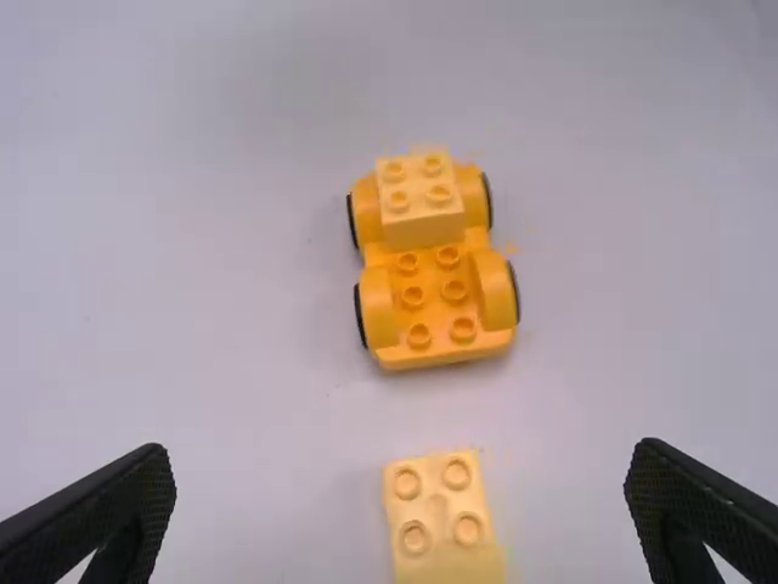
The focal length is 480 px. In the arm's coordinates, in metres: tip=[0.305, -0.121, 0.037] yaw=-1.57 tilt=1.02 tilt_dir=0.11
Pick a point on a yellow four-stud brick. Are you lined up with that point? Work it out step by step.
Yellow four-stud brick: at (443, 559)
Going straight down, the gripper lands at: (435, 511)
Error right in the picture ≈ 0.002 m
Error up in the picture ≈ -0.013 m
Picture right, in the arm's axes = (cos(yaw), sin(yaw)) = (cos(-1.57), sin(-1.57)) = (0.001, -1.000)
Picture up, in the arm's axes = (-sin(yaw), cos(yaw)) = (1.000, 0.001)
Move = error right · picture right + error up · picture up = 0.002 · (0.001, -1.000) + (-0.013) · (1.000, 0.001) = (-0.013, -0.002) m
Target = tip + move = (0.305, -0.121) + (-0.013, -0.002) = (0.292, -0.123) m
Length of the move = √((-0.013)² + (-0.002)²) = 0.013 m
Lined up (within 0.02 m)? 0.013 < 0.02, so yes
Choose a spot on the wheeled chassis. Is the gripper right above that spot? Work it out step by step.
Wheeled chassis: at (434, 279)
Going straight down, the gripper lands at: (435, 511)
Error right in the picture ≈ 0.004 m
Error up in the picture ≈ 0.081 m
Picture right, in the arm's axes = (cos(yaw), sin(yaw)) = (cos(-1.57), sin(-1.57)) = (0.001, -1.000)
Picture up, in the arm's axes = (-sin(yaw), cos(yaw)) = (1.000, 0.001)
Move = error right · picture right + error up · picture up = 0.004 · (0.001, -1.000) + 0.081 · (1.000, 0.001) = (0.081, -0.004) m
Target = tip + move = (0.305, -0.121) + (0.081, -0.004) = (0.386, -0.125) m
Length of the move = √(0.081² + (-0.004)²) = 0.081 m
Lined up (within 0.02 m)? 0.081 ≥ 0.02, so no
